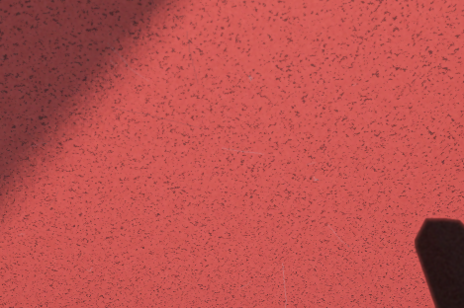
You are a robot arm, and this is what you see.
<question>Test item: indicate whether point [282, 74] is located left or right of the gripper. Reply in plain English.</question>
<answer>My answer: right.</answer>
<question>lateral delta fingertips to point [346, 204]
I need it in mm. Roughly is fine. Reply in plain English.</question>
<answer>From here, 110 mm to the right.</answer>
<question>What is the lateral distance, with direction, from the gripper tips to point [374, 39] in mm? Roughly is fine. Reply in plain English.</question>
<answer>Estimate: 96 mm to the right.</answer>
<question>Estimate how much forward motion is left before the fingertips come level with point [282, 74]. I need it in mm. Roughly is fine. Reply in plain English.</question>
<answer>It's 142 mm.</answer>
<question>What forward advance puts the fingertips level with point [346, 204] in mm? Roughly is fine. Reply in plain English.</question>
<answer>Approximately 142 mm.</answer>
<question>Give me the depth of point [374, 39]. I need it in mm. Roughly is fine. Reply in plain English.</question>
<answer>Around 251 mm.</answer>
